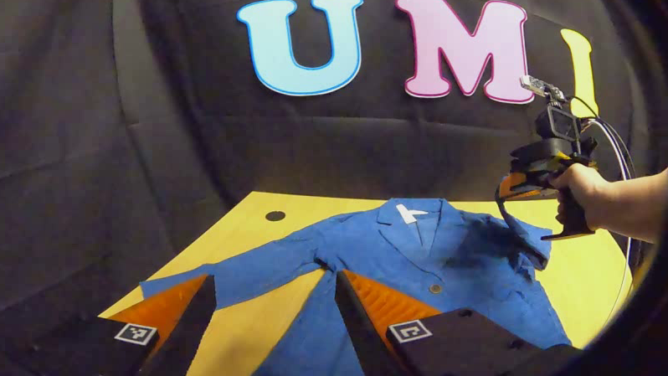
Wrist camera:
Input: Estimate how far the surface at (204, 115) lies from the blue jacket near (449, 265) in the physical scene.
Output: about 78.7 centimeters
Input: Would you say the blue jacket near (449, 265) or the surface at (350, 31) is farther from the camera?
Output: the surface at (350, 31)
Input: Determine whether the surface at (216, 238) or the surface at (264, 275) is closer to the camera.
Output: the surface at (264, 275)
Input: Distance of the surface at (230, 260) from the lens?
Output: about 51.8 centimeters
